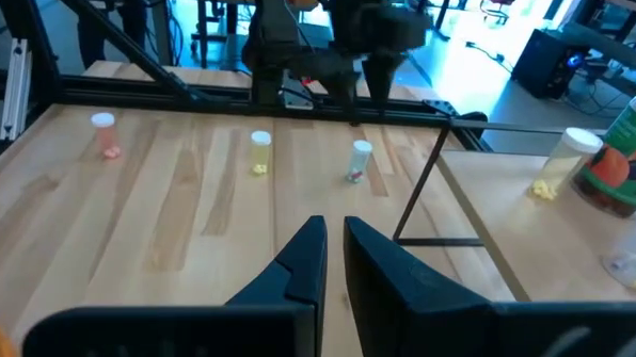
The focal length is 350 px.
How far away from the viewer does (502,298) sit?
39.5 cm

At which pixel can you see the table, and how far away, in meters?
[321,199], 0.479 meters

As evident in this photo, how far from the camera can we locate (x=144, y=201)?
430 mm

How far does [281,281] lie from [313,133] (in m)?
0.549

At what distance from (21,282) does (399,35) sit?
0.446m

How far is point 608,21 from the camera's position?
3.117m

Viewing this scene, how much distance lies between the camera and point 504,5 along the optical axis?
13.632ft

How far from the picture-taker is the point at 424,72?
3175 millimetres

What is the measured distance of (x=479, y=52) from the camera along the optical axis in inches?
151.33

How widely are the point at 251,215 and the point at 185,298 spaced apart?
5.15 inches

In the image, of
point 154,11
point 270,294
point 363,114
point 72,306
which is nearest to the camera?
point 270,294

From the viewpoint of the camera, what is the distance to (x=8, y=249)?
0.349m

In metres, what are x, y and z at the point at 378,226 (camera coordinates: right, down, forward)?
(0.078, 0.062, 0.455)

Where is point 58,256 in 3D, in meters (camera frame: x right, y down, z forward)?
(-0.273, 0.082, 0.353)

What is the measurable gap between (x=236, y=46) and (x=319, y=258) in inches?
120.79

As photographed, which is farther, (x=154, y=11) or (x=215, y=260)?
(x=154, y=11)

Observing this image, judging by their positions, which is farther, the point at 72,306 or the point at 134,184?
the point at 134,184

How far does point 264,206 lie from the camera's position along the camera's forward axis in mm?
453
